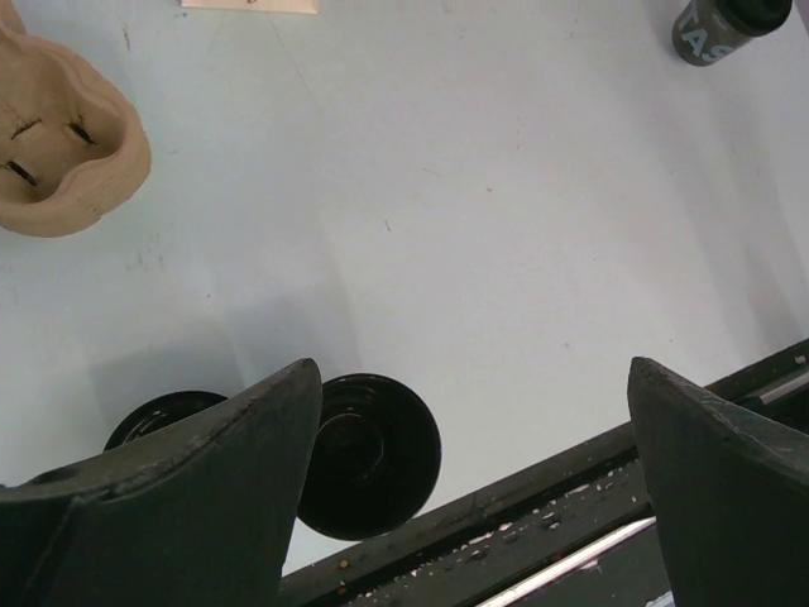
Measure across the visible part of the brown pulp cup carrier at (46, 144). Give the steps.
Physical size ≈ 12.4 cm
Edges: (46, 39), (46, 237)
Size in the image = 237 − 39 = 198 px
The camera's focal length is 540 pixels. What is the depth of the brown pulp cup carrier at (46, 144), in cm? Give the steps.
Distance = focal length × physical size ÷ size in the image = 540 × 12.4 ÷ 198 = 33.8 cm
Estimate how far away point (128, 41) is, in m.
0.429
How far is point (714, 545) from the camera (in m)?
0.095
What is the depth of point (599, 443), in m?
0.503
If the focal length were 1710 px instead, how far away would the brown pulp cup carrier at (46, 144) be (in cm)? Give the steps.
Distance = focal length × physical size ÷ size in the image = 1710 × 12.4 ÷ 198 = 107.1 cm
